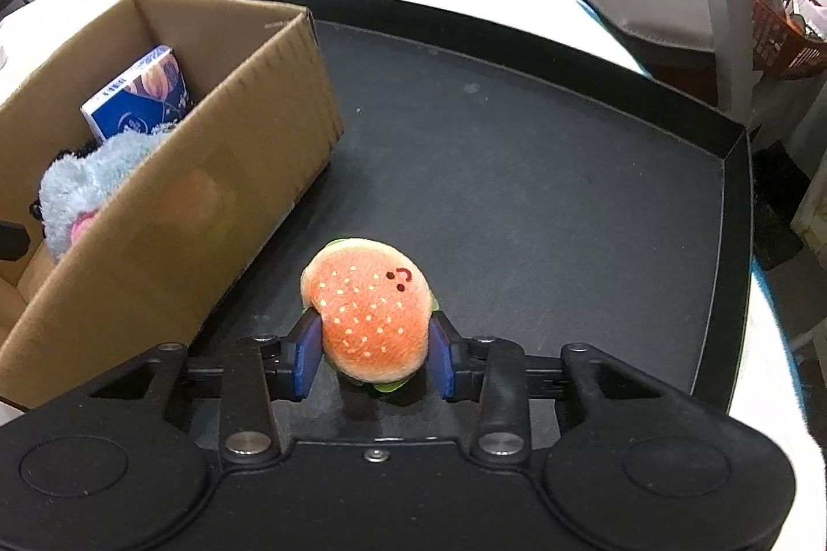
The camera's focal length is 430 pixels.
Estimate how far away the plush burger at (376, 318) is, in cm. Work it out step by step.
Actual size ≈ 5.5 cm
Endpoints: (342, 239), (403, 382)
Size in pixels = √((403 − 342)² + (382 − 239)²) = 155 px
Depth = focal length × actual size / size in pixels = 430 × 5.5 / 155 = 15.3 cm
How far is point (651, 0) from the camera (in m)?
0.429
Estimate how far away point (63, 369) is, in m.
0.116
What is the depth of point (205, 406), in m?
0.164
